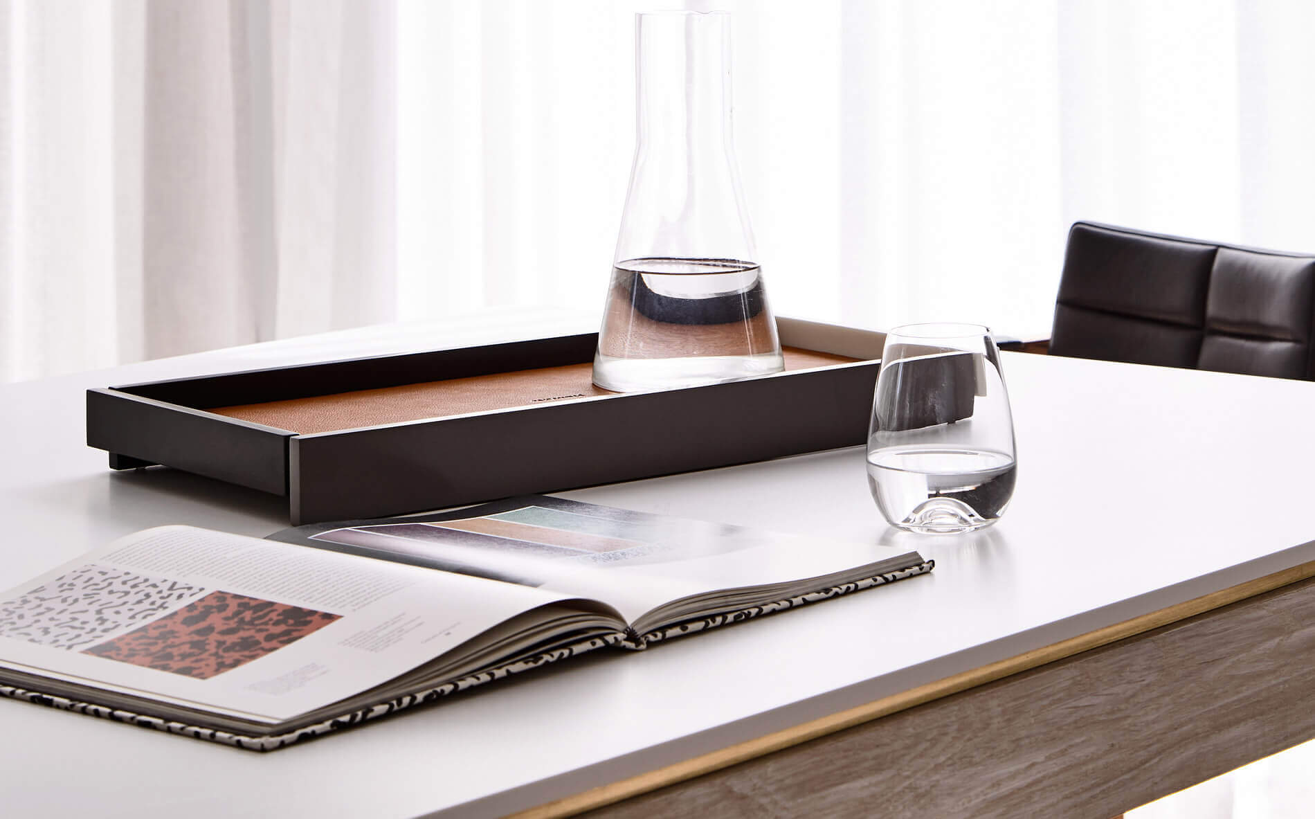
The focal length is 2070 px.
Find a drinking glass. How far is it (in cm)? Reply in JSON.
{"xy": [942, 431], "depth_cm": 113.1}
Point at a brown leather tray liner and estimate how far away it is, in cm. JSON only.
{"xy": [452, 394], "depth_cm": 140.3}
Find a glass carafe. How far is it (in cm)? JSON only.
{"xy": [685, 225], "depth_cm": 132.7}
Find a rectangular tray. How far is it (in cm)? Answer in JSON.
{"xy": [482, 424], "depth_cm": 119.3}
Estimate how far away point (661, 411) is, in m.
1.26
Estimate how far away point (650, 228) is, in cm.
132.9
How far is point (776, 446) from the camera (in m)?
1.32
